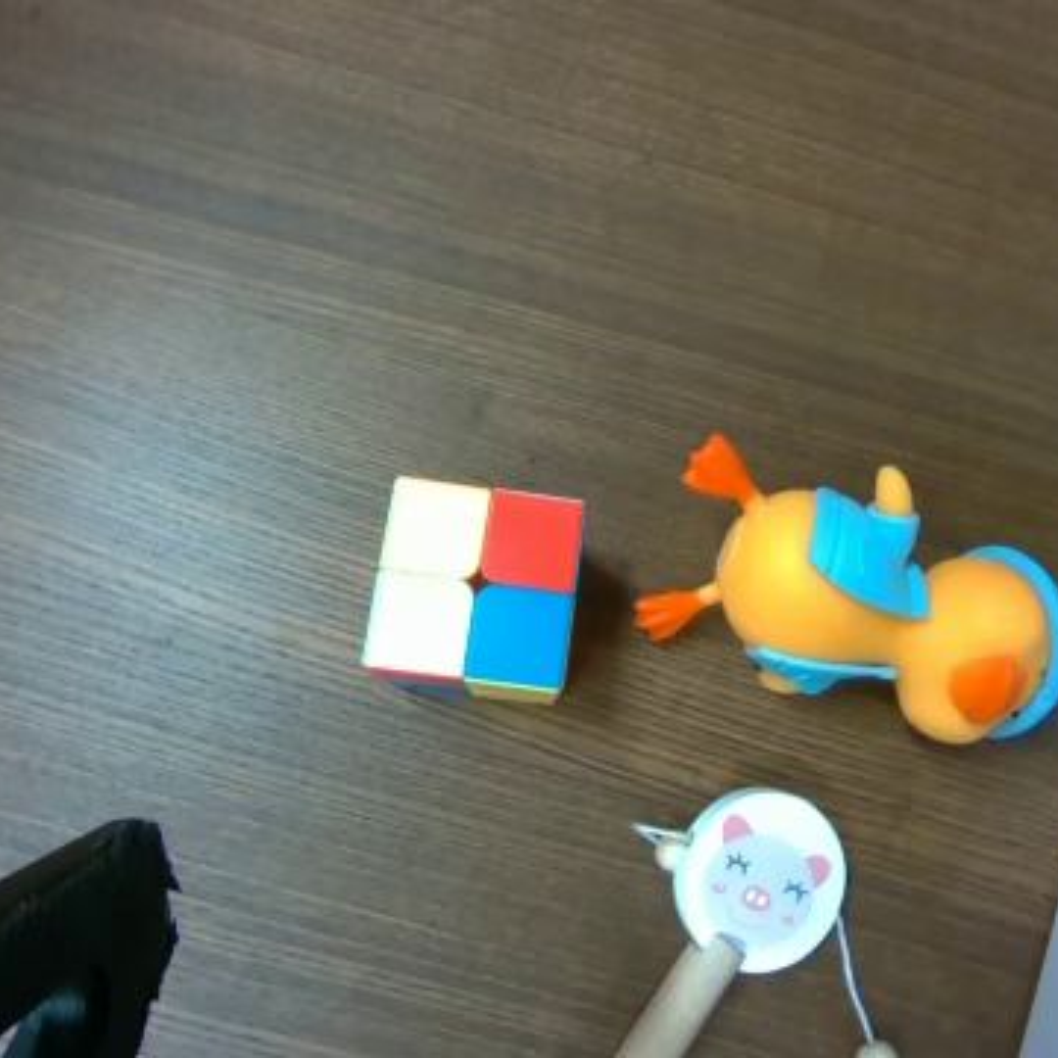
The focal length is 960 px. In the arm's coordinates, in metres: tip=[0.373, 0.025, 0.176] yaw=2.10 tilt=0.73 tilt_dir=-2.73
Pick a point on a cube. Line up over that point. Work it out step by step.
Cube: pixel (521, 615)
Where the gripper would land: (555, 817)
Error right in the image: about -0.012 m
Error up in the image: about 0.050 m
Image right, in the arm's axes = (cos(yaw), sin(yaw)) = (cos(2.10), sin(2.10)) = (-0.505, 0.863)
Image up, in the arm's axes = (-sin(yaw), cos(yaw)) = (-0.863, -0.505)
Move = error right * image right + error up * image up = -0.012 * (-0.505, 0.863) + 0.050 * (-0.863, -0.505) = (-0.037, -0.036) m
Goal = tip + move = (0.373, 0.025) + (-0.037, -0.036) = (0.336, -0.011) m
Length of the move = sqrt((-0.037)^2 + (-0.036)^2) = 0.052 m
Lined up to begin with (within 0.02 m)? 0.052 >= 0.02, so no
